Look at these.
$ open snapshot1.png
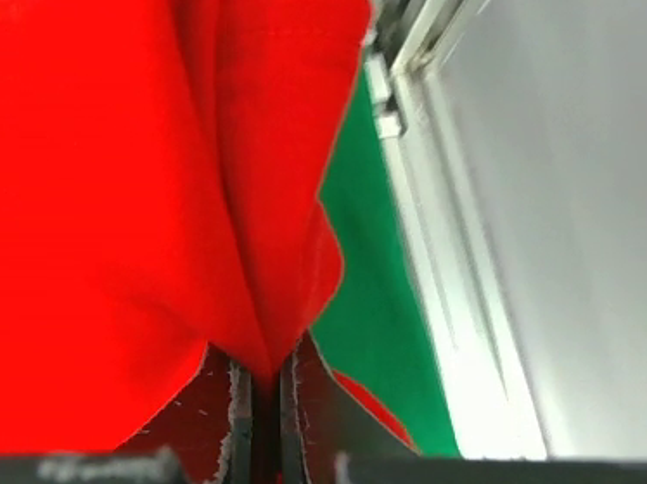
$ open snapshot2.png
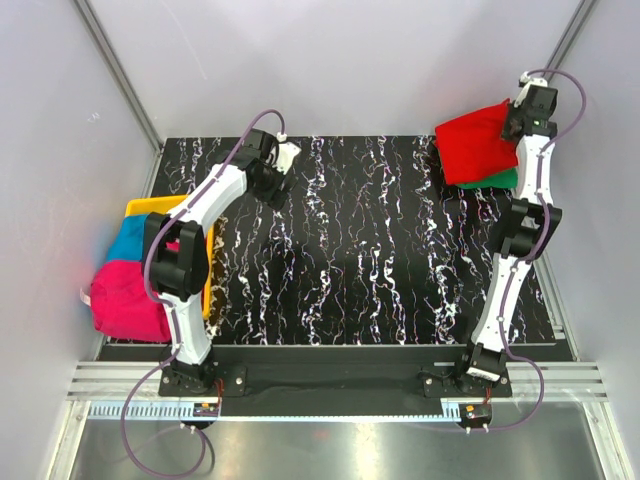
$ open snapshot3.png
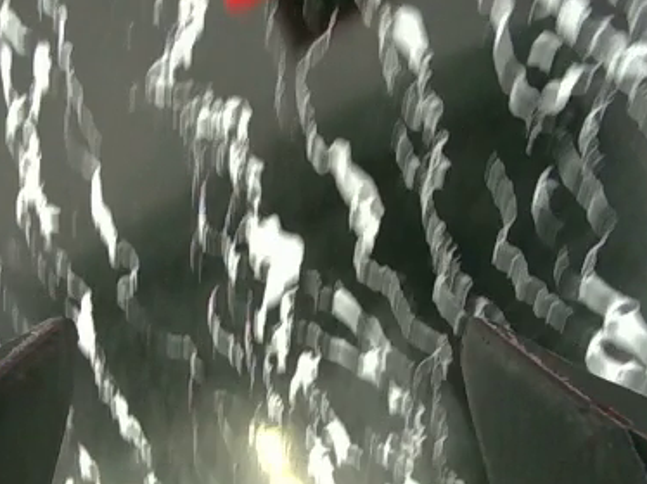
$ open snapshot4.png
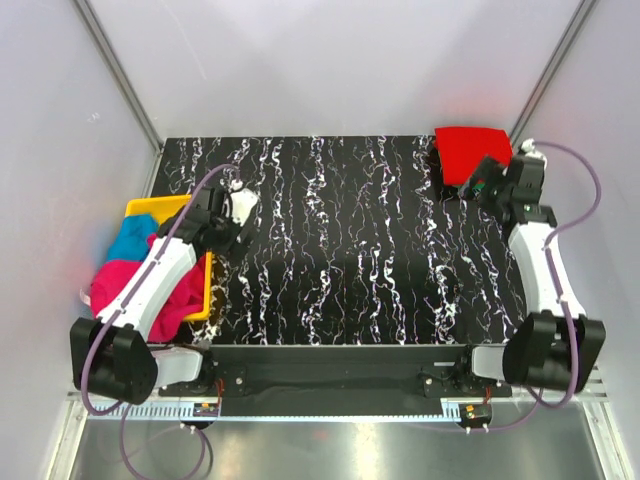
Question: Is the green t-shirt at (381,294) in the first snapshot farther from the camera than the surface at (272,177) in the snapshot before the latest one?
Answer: No

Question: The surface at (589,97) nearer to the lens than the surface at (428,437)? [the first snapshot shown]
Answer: Yes

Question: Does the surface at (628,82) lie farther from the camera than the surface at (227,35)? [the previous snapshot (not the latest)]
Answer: No

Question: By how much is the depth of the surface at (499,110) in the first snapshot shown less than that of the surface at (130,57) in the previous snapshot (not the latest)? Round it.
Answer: 0.09 metres

